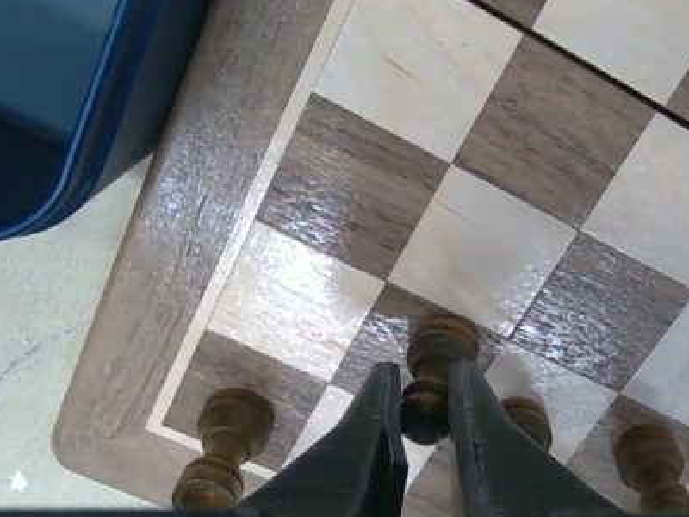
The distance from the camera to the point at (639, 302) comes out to 15.8 cm.
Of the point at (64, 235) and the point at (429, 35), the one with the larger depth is the point at (64, 235).
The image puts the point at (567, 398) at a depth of 17.0 cm.
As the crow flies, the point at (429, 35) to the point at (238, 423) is 9.3 cm.
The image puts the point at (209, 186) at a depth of 15.9 cm.
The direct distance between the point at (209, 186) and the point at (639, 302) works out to 9.5 cm.
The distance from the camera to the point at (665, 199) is 14.9 cm.
